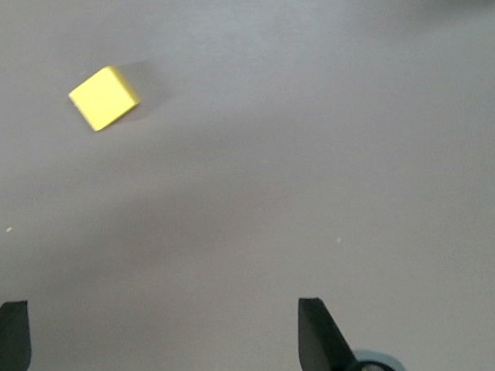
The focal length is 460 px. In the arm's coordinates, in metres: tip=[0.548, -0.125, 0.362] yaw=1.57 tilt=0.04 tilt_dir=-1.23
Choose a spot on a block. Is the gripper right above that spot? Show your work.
Block: at (103, 97)
Spot straight below the gripper: (194, 152)
Gap right in the picture ≈ -0.092 m
Gap up in the picture ≈ 0.065 m
Picture right, in the arm's axes = (cos(yaw), sin(yaw)) = (cos(1.57), sin(1.57)) = (0.001, 1.000)
Picture up, in the arm's axes = (-sin(yaw), cos(yaw)) = (-1.000, 0.001)
Move = gap right × picture right + gap up × picture up = -0.092 × (0.001, 1.000) + 0.065 × (-1.000, 0.001) = (-0.065, -0.092) m
New position = tip + move = (0.548, -0.125) + (-0.065, -0.092) = (0.483, -0.217) m
Length of the move = √((-0.065)² + (-0.092)²) = 0.113 m
Lined up (within 0.02 m)? 0.113 ≥ 0.02, so no
